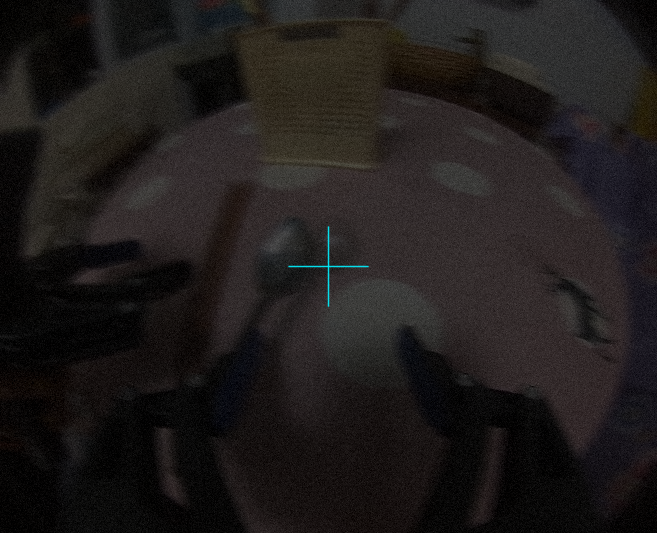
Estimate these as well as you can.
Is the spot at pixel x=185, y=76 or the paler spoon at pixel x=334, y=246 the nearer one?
The nearer to the camera, of the spot at pixel x=185, y=76 and the paler spoon at pixel x=334, y=246, is the paler spoon at pixel x=334, y=246.

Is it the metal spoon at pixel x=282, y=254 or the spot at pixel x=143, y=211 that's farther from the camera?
From the camera's viewpoint, the farther of the metal spoon at pixel x=282, y=254 and the spot at pixel x=143, y=211 is the spot at pixel x=143, y=211.

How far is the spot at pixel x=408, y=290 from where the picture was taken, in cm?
From the lens, the spot at pixel x=408, y=290 is about 15.5cm away.

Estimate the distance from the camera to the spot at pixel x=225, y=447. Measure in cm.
Seen from the camera, the spot at pixel x=225, y=447 lies at a depth of 9.6cm.

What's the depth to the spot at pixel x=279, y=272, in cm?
In camera coordinates, the spot at pixel x=279, y=272 has a depth of 15.4cm.

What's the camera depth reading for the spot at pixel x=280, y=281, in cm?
The distance between the camera and the spot at pixel x=280, y=281 comes out to 15.4cm.

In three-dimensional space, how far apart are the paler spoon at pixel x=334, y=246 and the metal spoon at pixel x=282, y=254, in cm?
As the crow flies, the paler spoon at pixel x=334, y=246 to the metal spoon at pixel x=282, y=254 is 4.0cm.

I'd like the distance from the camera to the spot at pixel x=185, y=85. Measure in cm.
Seen from the camera, the spot at pixel x=185, y=85 lies at a depth of 73.7cm.

